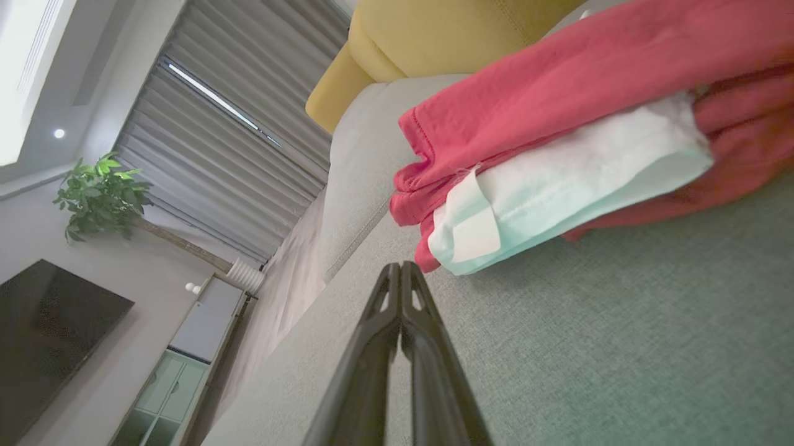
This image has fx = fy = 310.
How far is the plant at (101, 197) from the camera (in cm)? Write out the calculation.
Real span ≈ 68.1 cm
Edge pixels: (99, 158), (103, 233)
Span in the image = √((103 - 99)² + (233 - 158)²) = 75 px
Depth = focal length · real span / span in the image = 310 · 68.1 / 75 = 281.5 cm
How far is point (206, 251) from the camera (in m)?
3.25
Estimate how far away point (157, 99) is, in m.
3.07
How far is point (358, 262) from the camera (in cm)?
39.5
